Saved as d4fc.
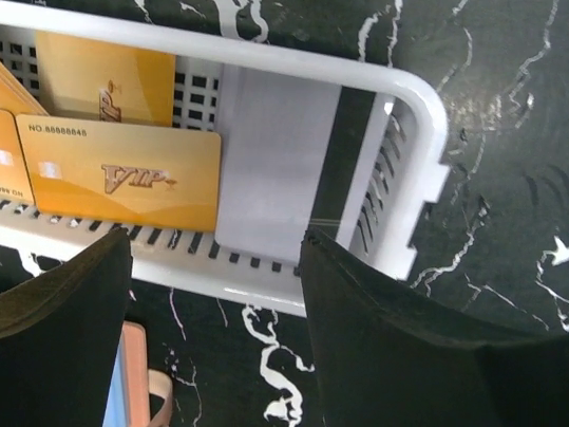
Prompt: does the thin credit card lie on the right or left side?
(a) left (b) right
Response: a

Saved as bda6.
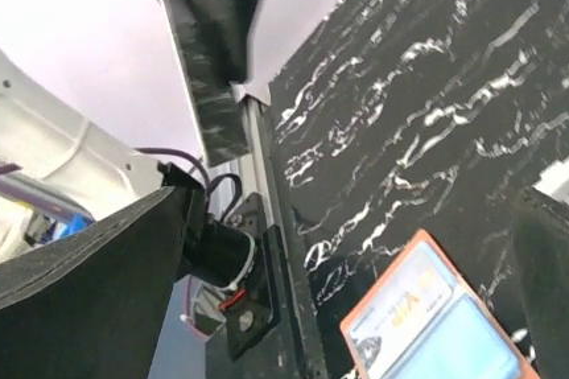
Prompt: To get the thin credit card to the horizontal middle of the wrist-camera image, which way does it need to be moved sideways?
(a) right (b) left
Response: b

